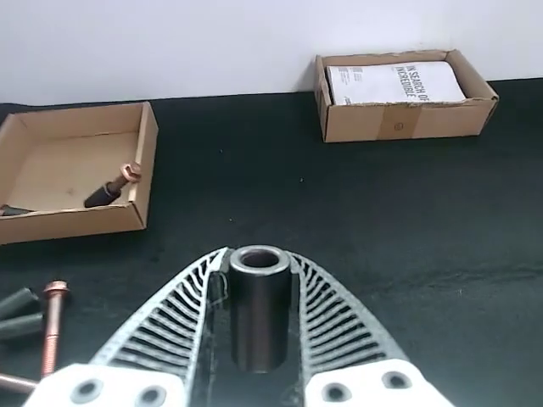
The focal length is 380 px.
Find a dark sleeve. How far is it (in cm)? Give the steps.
Pixel: (257, 317)
Edge pixels: (260, 246), (260, 372)
Apparent size = 372 - 246 = 126 px
Actual size: about 4.2 cm
Depth = focal length * actual size / apparent size = 380 * 4.2 / 126 = 12.7 cm
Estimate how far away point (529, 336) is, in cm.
28.9
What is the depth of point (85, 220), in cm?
33.8
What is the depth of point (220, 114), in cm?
47.9
